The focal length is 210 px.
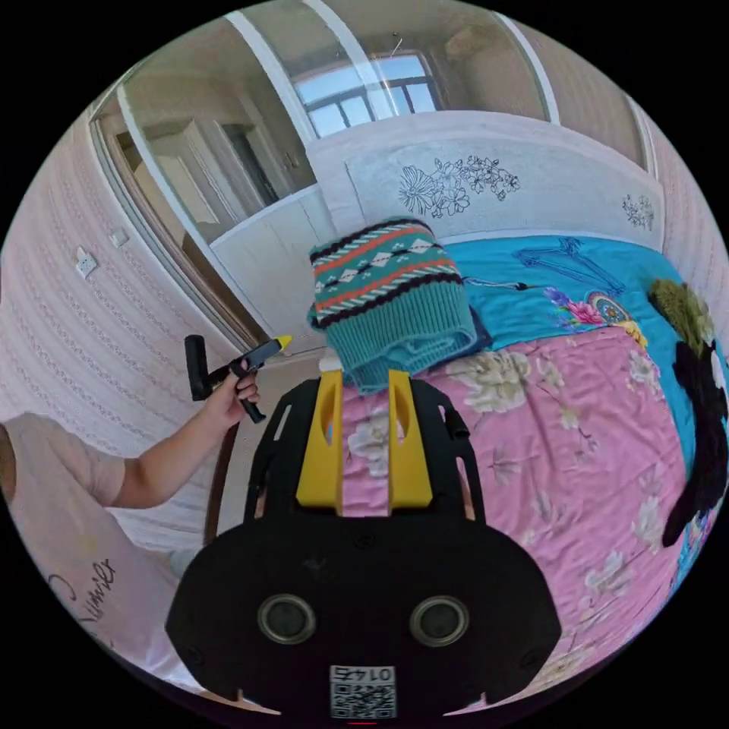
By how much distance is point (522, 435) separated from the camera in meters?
0.283

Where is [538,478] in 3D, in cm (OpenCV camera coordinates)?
(26.0, 16.0, 23.6)

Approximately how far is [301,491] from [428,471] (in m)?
0.043

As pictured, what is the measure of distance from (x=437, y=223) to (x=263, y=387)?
4.458ft

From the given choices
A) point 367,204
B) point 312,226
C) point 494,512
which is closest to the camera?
point 494,512

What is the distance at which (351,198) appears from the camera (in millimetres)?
528

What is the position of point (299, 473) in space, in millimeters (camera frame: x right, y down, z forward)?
(-23, 34, 66)

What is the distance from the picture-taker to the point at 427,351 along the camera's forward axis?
0.362 m

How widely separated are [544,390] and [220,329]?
149.1 centimetres

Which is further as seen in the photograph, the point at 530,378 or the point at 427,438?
the point at 530,378

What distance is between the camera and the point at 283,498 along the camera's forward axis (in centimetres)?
5.7

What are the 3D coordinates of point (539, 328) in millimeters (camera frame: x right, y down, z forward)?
(392, -100, 383)

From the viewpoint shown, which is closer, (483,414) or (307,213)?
(483,414)

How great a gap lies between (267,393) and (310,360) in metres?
0.362

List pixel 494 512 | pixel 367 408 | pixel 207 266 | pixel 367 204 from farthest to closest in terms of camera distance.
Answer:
pixel 207 266 > pixel 367 204 > pixel 367 408 > pixel 494 512

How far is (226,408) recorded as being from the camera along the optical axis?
1.035 feet

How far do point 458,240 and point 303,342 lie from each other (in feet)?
3.243

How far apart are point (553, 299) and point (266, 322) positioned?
1.281 m

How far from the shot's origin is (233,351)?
47.87 inches

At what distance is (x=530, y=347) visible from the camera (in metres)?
0.365

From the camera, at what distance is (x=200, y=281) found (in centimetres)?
96.9

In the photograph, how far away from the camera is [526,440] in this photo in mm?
277
